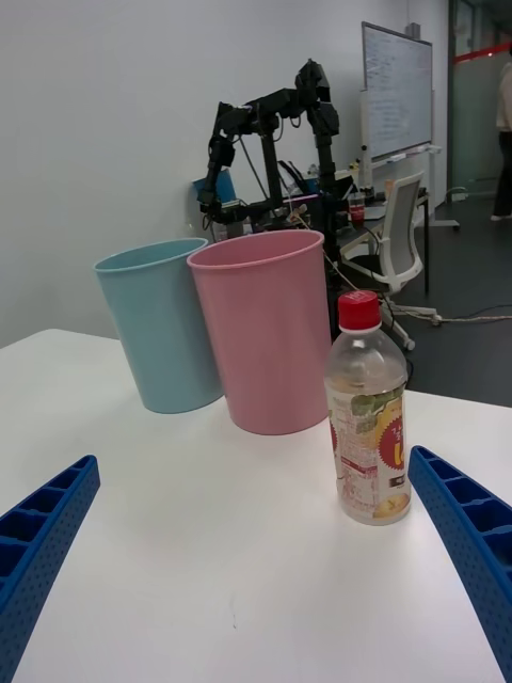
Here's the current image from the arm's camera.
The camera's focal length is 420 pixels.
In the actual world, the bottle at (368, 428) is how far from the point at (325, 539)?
0.116 meters
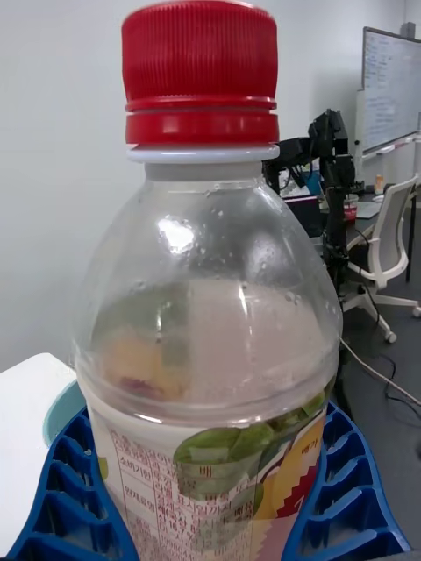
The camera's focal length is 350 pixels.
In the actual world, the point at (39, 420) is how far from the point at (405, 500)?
1.264 meters
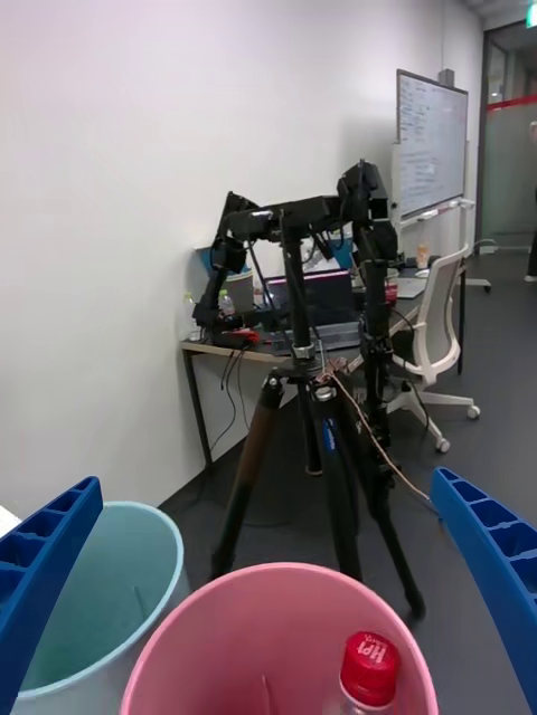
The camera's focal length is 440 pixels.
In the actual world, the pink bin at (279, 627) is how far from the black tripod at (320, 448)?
0.497 meters
